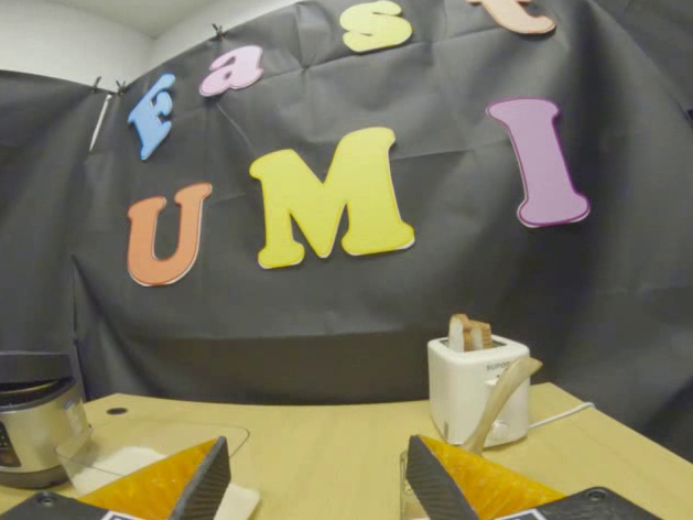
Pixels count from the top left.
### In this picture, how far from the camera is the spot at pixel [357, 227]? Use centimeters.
75

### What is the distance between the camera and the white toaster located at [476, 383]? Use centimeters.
45

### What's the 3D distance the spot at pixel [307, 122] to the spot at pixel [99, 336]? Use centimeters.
98

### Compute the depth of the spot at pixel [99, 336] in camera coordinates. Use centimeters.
96

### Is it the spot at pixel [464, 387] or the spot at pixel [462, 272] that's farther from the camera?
spot at pixel [462, 272]

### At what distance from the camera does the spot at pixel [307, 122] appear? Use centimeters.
84

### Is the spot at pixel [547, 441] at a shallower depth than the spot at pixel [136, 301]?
yes

